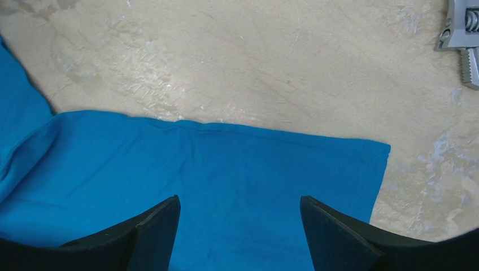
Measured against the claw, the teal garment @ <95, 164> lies left.
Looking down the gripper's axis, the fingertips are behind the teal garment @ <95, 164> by 7.4 cm.
